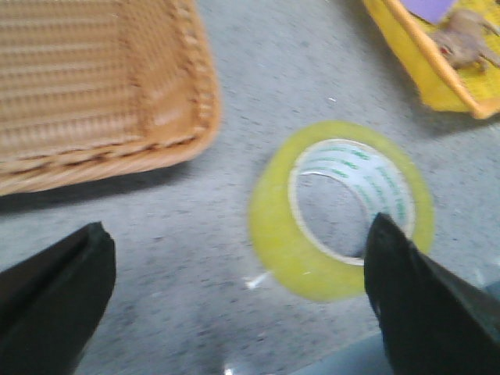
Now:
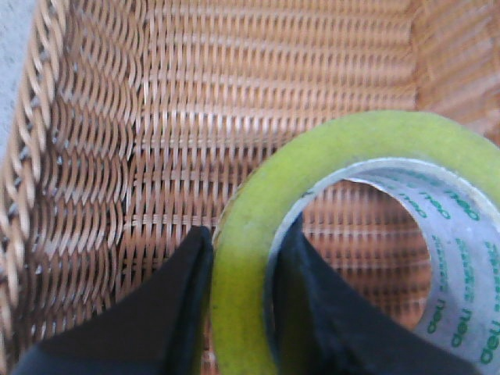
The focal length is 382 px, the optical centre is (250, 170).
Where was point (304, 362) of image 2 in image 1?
on the gripper
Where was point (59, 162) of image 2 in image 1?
out of view
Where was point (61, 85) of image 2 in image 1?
out of view
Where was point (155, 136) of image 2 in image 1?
out of view
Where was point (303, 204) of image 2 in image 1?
moved
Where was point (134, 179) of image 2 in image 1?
out of view
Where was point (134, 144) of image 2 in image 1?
out of view
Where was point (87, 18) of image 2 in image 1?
out of view
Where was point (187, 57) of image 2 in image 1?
out of view
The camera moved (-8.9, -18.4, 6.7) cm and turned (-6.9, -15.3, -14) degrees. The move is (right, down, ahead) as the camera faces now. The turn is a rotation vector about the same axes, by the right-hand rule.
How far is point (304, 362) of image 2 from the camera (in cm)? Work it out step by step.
Same point in image 1: it moves with the camera, so can't triangulate
Depth by eye ≈ 8.0 cm
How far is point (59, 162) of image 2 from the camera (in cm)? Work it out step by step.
Same point in image 1: out of view, so can't triangulate
Depth by eye ≈ 17.1 cm
